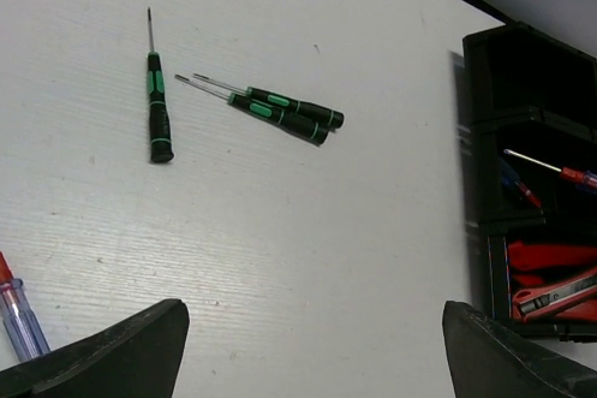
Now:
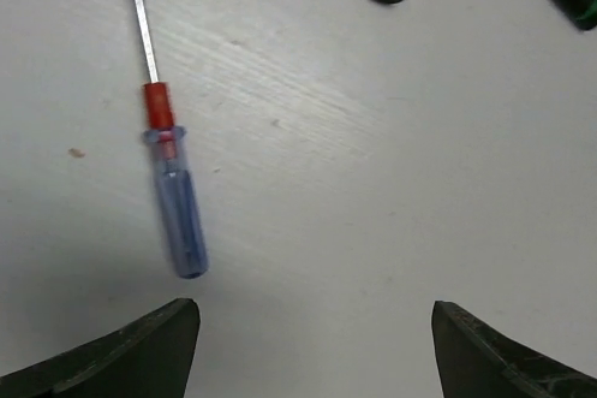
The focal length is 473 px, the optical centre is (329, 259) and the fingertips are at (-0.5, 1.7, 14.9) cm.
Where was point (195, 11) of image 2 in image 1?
[18, 200]
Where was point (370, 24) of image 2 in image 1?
[156, 178]
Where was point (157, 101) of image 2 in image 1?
out of view
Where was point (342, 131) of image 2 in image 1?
[156, 253]
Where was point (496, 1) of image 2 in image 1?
[247, 142]
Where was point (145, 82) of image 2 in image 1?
out of view
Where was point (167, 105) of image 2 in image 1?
[4, 265]
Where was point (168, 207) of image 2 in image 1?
[20, 343]
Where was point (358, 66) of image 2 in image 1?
[155, 207]
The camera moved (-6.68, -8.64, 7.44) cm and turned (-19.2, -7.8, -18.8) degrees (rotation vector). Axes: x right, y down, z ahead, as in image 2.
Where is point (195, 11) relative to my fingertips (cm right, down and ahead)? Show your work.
Match in image 1: (18, 200)
Lens distortion: small
With the camera's turn undone = (18, 200) rotated by (19.2, 7.8, 18.8) degrees = (131, -58)
Disparity in y = -58 - 11 = -69 px
Pixels from centre = -58 - 259 = -317 px
Depth = (focal length * move down - pixels from centre * move ahead) / disparity = (473 * (-8.64) - (-317) * 7.44) / (-69) = (-4086.72 - (-2358.48)) / (-69) = -1728.24 / (-69) = 25.0 cm
Right of the camera ≈ -7.2 cm
Down from the camera ≈ -13.2 cm
Offset = (right, down, depth) - fingertips = (-7.2, -13.2, 25.0) - (-0.5, 1.7, 14.9) = (-6.7, -14.9, 10.1) cm
If I closed now, would that point be between the fingertips? no
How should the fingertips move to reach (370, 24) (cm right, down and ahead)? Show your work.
Match in image 1: (156, 178)
Lens distortion: small
With the camera's turn undone = (156, 178) rotated by (19.2, 7.8, 18.8) degrees = (272, -42)
Disparity in x = 272 - 370 = -98 px
Pixels from centre = 272 - 329 = -57 px
Depth = (focal length * move right - pixels from centre * move ahead) / disparity = (473 * (-6.68) - (-57) * 7.44) / (-98) = (-3159.64 - (-424.08)) / (-98) = -2735.56 / (-98) = 27.9 cm
Right of the camera = (x - centre x) * depth / focal length = (370 - 329) * 27.9 / 473 = 2.4 cm
Down from the camera = (y - centre y) * depth / focal length = (24 - 259) * 27.9 / 473 = -13.9 cm
Offset = (right, down, depth) - fingertips = (2.4, -13.9, 27.9) - (-0.5, 1.7, 14.9) = (2.9, -15.6, 13.0) cm
If I closed now, would that point be between the fingertips? no
